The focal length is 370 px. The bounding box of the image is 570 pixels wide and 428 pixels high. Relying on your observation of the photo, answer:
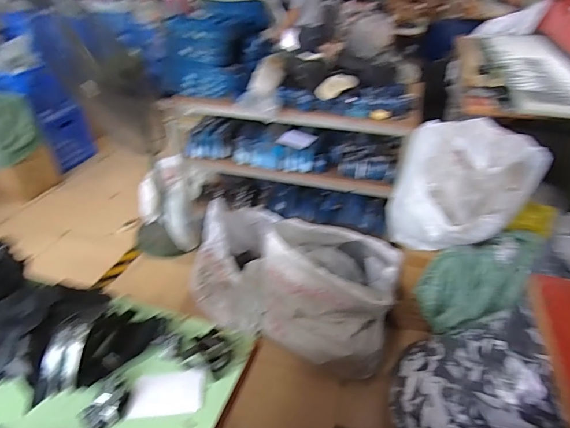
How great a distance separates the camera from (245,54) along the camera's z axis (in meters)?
1.677

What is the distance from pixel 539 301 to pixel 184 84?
1549 millimetres

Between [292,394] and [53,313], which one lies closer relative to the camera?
[53,313]

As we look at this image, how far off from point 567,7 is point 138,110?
7.823ft

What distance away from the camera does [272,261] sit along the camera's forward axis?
1572 millimetres

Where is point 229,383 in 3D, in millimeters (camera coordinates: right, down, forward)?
(-131, 403, 858)

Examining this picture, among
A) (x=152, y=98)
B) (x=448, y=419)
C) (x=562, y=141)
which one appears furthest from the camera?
(x=152, y=98)

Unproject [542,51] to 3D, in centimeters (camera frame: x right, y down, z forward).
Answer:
(146.0, -91.9, 208.9)

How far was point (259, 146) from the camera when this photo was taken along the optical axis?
1.729 metres

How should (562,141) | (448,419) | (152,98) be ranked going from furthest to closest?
(152,98) → (562,141) → (448,419)

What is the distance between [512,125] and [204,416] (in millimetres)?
1569

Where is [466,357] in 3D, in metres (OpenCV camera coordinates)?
(0.636, 0.503, 1.244)

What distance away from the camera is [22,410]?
2.628ft

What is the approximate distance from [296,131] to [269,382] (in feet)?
3.789

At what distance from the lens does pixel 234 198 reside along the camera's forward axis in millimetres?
2024

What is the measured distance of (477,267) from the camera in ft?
4.741

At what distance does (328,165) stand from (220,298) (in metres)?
0.828

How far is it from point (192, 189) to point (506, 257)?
5.164 ft

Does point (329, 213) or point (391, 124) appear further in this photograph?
point (329, 213)

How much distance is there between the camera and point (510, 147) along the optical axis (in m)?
1.285

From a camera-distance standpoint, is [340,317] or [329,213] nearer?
[340,317]

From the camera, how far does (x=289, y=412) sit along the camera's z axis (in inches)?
63.36

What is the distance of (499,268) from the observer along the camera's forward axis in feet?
4.656
